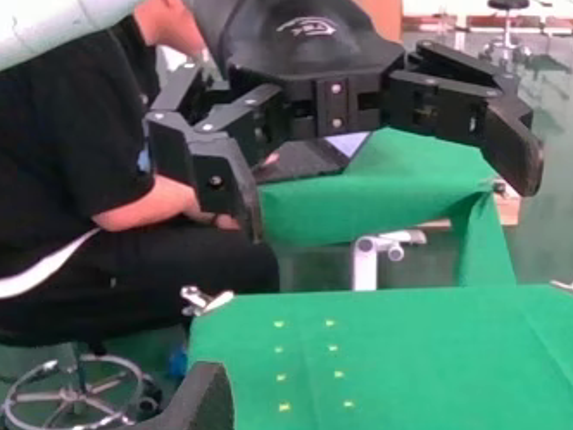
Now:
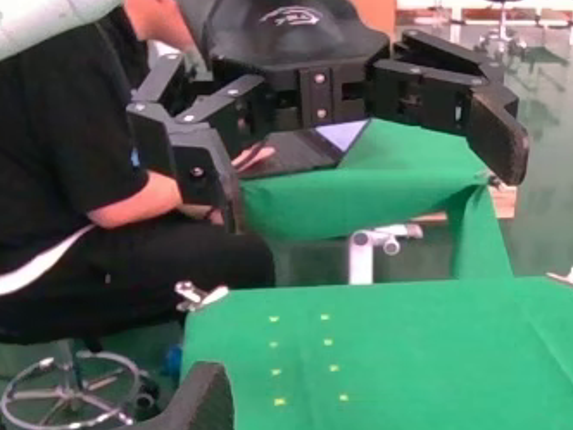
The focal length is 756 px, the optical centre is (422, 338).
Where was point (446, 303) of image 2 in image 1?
[450, 309]
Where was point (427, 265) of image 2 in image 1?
[430, 271]
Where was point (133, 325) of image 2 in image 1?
[138, 329]
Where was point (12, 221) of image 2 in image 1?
[19, 224]
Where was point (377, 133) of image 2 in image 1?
[382, 141]
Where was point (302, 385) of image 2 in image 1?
[307, 391]
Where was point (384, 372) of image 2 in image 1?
[387, 377]
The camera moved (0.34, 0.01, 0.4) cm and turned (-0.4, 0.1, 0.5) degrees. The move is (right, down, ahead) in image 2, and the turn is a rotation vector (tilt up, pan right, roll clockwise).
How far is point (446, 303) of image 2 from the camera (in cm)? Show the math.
Same point in image 1: (450, 309)
Lens distortion: small
Without the rotation = (450, 309) rotated by (0.4, -0.1, -0.5) degrees = (448, 303)
Shift in x = 448 - 446 = 2 px, too small to triangulate
Depth: about 109.7 cm
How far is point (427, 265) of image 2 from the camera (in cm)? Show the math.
Same point in image 1: (430, 271)
Lens distortion: small
Without the rotation = (430, 271) rotated by (0.4, -0.1, -0.5) degrees = (428, 266)
Shift in x = 428 - 427 = 1 px, too small to triangulate
Depth: about 209.8 cm
